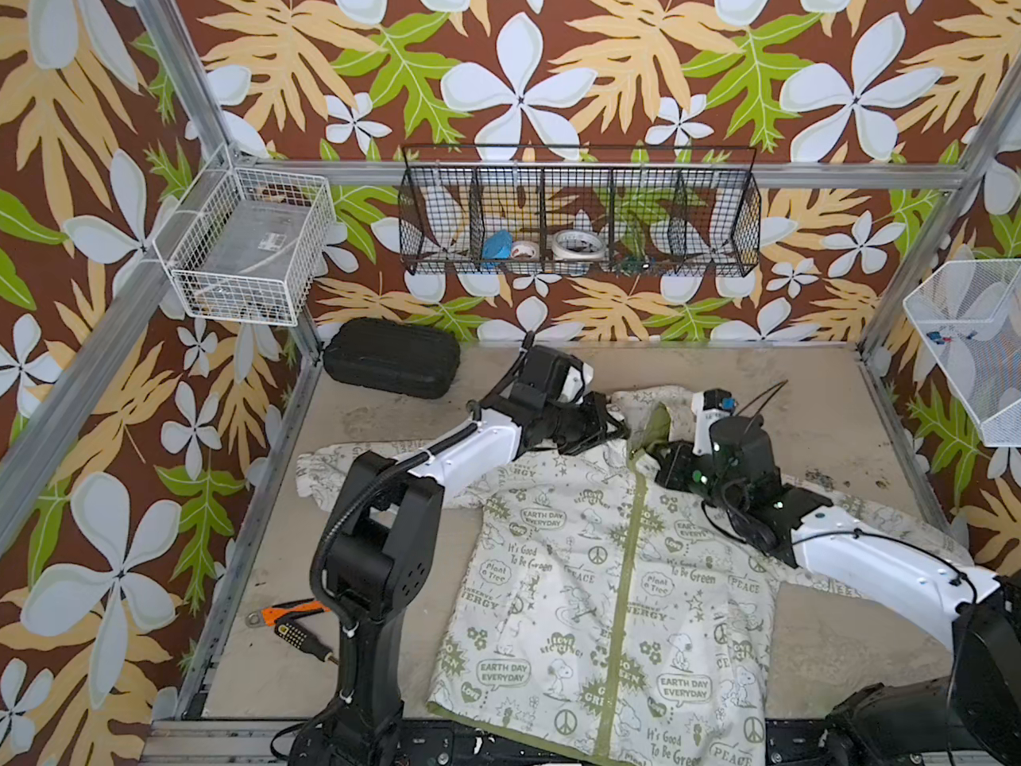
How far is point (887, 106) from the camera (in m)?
0.887
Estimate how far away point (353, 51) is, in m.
0.823
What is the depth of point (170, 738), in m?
0.779
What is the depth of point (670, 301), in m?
1.196
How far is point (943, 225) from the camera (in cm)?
101.6
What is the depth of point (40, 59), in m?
0.611
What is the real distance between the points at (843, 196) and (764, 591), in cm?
68.3
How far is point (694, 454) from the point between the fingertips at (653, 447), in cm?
10.3
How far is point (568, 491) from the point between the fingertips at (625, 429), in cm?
15.7
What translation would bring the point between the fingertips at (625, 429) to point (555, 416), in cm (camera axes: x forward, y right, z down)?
-11.5, -11.1, -2.3
